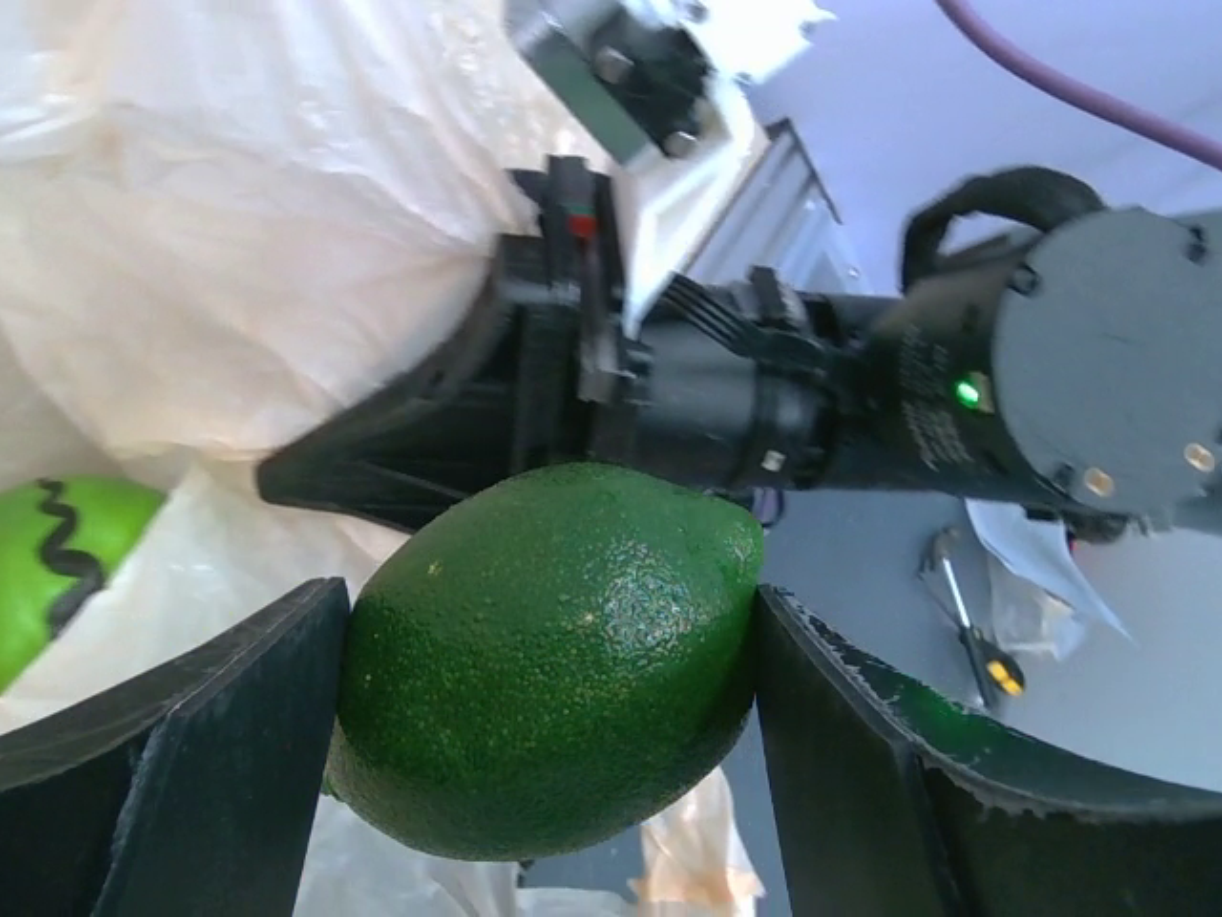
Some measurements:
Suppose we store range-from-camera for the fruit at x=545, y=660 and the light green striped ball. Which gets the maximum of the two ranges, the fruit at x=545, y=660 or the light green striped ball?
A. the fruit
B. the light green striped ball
B. the light green striped ball
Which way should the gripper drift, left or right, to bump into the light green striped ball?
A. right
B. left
B. left
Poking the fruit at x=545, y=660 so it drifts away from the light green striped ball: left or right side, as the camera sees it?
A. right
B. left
B. left
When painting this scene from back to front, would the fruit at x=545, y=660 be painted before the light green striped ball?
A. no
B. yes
A. no
